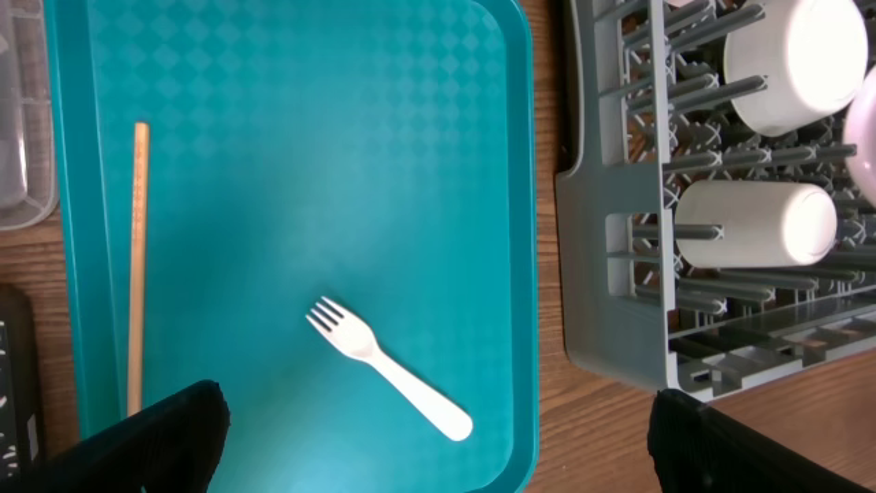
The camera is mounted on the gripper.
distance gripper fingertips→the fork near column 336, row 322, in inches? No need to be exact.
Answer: 9 in in a straight line.
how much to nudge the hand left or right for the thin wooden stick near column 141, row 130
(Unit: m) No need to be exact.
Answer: 0.18 m left, more or less.
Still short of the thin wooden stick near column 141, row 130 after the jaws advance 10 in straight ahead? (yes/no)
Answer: No
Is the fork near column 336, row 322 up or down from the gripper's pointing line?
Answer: The gripper should go down.
